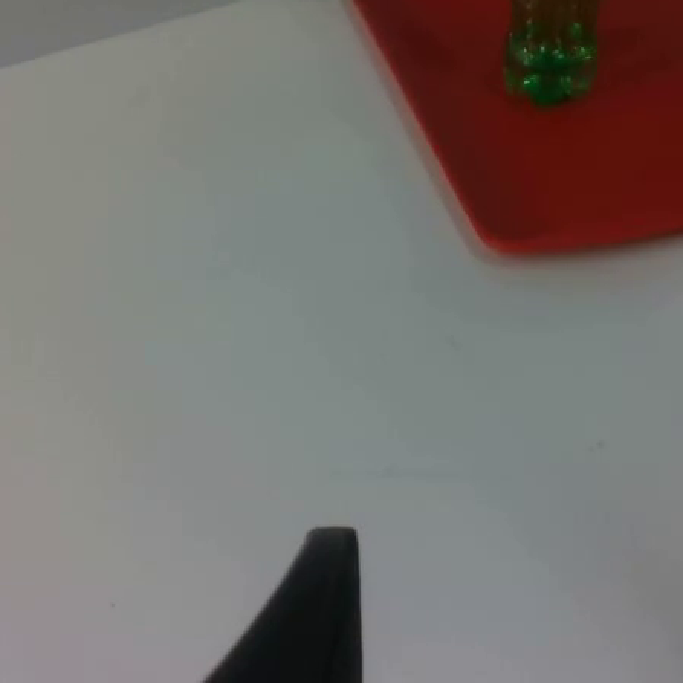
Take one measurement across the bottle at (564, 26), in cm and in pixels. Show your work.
Actual size: about 5.2 cm
Edges: (510, 25), (594, 28)
Size in the image = sqrt((594 - 510)^2 + (28 - 25)^2) = 84 px
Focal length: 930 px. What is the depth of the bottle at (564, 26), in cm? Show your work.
Depth = focal length * actual size / size in the image = 930 * 5.2 / 84 = 57.6 cm
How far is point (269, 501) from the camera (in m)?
0.45
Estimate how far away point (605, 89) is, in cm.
63.3
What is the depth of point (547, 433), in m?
0.47
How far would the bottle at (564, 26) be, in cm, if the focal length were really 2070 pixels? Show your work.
Depth = focal length * actual size / size in the image = 2070 * 5.2 / 84 = 128.1 cm
